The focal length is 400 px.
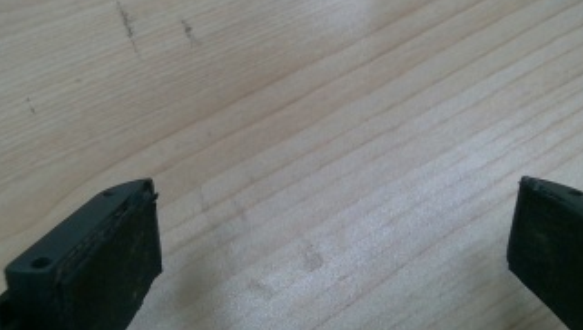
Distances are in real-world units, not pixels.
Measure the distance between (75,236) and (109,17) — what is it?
0.411 feet

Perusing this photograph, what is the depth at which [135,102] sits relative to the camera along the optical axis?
0.140 m

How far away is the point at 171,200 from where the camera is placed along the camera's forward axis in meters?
0.121

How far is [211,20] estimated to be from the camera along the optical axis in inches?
6.10

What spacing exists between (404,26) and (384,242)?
8.2 cm

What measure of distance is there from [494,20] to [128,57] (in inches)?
5.36

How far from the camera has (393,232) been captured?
0.110m

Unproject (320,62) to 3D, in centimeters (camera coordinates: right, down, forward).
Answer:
(1.0, -3.6, 14.0)

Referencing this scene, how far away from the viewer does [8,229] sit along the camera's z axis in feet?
0.396

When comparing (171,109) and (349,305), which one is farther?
(171,109)

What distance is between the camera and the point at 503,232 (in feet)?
0.352

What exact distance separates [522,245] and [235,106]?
0.093m

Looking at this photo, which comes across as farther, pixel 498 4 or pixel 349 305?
pixel 498 4

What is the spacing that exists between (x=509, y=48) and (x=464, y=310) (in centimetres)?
9.2

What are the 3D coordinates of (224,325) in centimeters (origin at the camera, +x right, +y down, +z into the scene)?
(-1.8, 4.2, 10.3)

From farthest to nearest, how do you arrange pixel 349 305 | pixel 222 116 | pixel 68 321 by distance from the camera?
pixel 222 116 → pixel 349 305 → pixel 68 321

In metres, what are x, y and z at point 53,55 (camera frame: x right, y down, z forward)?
(-0.093, -0.043, 0.154)

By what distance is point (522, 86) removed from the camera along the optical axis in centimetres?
12.9

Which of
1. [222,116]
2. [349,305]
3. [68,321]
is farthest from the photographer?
[222,116]

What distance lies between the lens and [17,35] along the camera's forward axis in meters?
0.161

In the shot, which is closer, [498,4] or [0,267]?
[0,267]

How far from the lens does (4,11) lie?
16.9 centimetres

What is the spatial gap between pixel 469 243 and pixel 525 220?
26 millimetres
